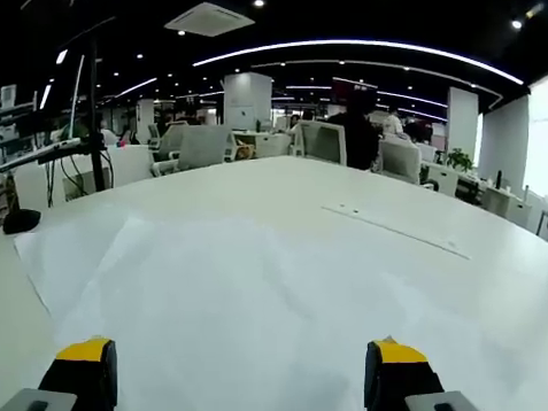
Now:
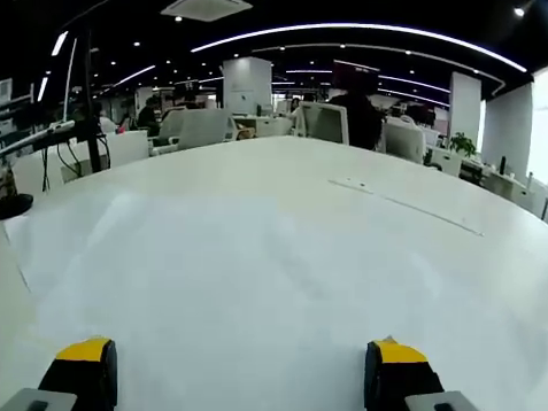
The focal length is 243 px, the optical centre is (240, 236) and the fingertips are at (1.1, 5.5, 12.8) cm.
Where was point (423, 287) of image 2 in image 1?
[406, 311]
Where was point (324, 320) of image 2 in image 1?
[312, 340]
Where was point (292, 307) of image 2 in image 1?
[286, 328]
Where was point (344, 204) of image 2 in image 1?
[335, 230]
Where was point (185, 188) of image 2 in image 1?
[189, 214]
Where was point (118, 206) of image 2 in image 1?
[124, 225]
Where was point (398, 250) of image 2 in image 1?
[384, 277]
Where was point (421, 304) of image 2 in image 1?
[404, 326]
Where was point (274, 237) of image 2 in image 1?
[268, 260]
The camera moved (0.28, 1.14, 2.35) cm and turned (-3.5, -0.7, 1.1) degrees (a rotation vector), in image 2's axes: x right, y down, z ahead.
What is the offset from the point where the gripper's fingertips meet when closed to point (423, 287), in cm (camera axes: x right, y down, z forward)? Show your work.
Match in image 1: (406, 311)
Lens distortion: too large to triangulate
Depth by eye: about 15.0 cm
Right of the camera: about 14.6 cm
Down from the camera: about 4.1 cm
From the fingertips = (right, down, depth) - fingertips = (14.6, 4.1, 15.0) - (1.1, 5.5, 12.8) = (13.5, -1.4, 2.2) cm
Between the fingers? no
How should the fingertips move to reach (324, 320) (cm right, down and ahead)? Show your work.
Match in image 1: (312, 340)
Lens distortion: too large to triangulate
Depth by eye: about 13.3 cm
Right of the camera: about 5.0 cm
Down from the camera: about 5.1 cm
From the fingertips = (right, down, depth) - fingertips = (5.0, 5.1, 13.3) - (1.1, 5.5, 12.8) = (3.9, -0.4, 0.5) cm
Between the fingers? maybe
